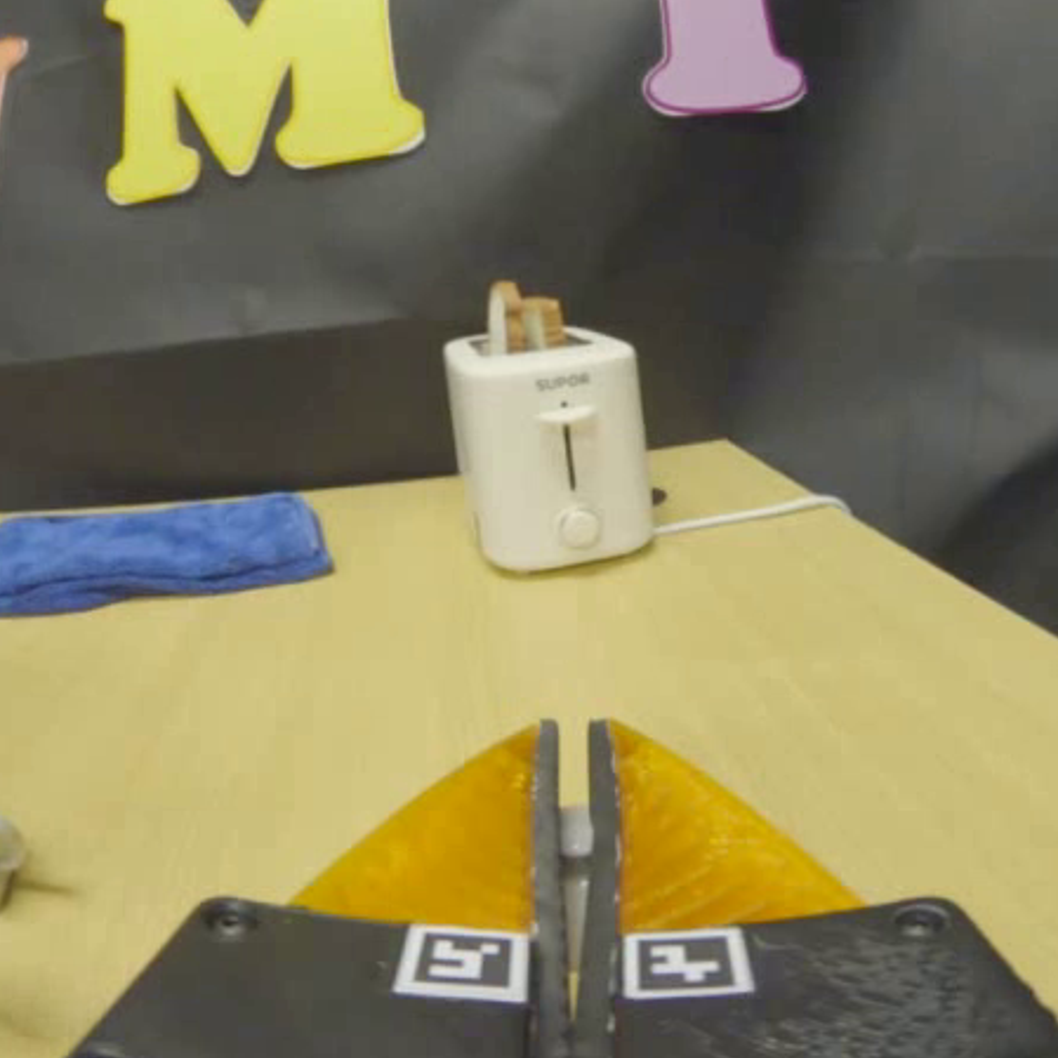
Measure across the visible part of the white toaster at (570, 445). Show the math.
Physical size ≈ 12.7 cm
Opposite edges: (458, 459), (645, 437)
Size in pixels = √((645 − 458)² + (459 − 437)²) = 188 px
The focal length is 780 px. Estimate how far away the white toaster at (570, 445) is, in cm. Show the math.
Distance from the camera = focal length × physical size ÷ size in pixels = 780 × 12.7 ÷ 188 = 52.7 cm
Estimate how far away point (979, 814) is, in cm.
22.9
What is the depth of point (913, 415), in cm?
72.3
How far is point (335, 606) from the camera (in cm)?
48.7
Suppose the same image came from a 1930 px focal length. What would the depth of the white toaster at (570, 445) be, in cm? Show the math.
Distance from the camera = focal length × physical size ÷ size in pixels = 1930 × 12.7 ÷ 188 = 130.4 cm
